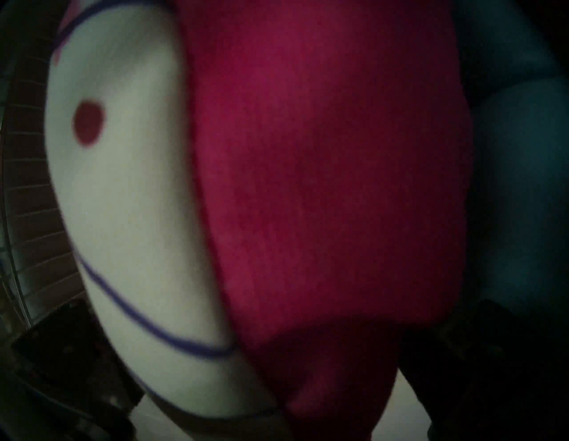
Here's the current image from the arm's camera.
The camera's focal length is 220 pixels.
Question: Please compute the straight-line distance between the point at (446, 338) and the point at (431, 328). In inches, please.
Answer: About 0.2 in

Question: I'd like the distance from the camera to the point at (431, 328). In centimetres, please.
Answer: About 6.0 cm

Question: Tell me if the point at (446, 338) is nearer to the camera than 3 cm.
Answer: No

